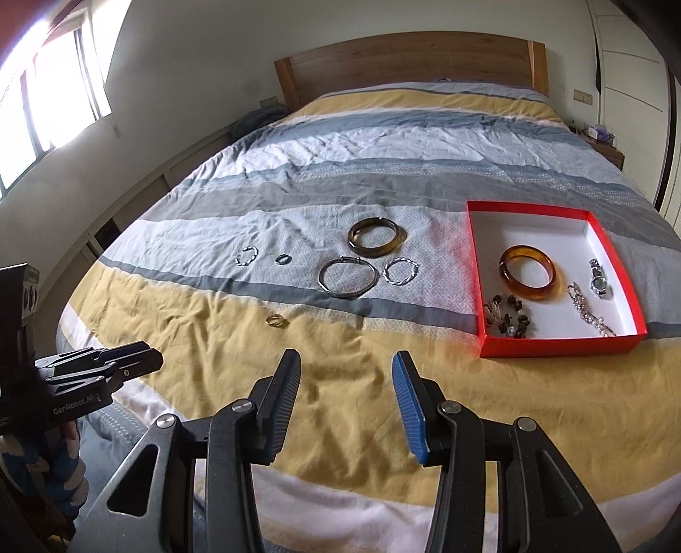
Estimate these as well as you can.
Measured from the camera, is pixel (212,451) farther than the red box near (553,343)? Answer yes or no.
Answer:
no
Measured from the camera, is pixel (350,496) farther than pixel (485,226)? Answer yes or no.
Answer:
no
Measured from the camera, is pixel (148,377) farther than pixel (547,432)? Answer yes or no.
Answer:
yes
Measured from the camera, is pixel (483,439) farther than pixel (488,411)? Answer yes or no.
Answer:
no
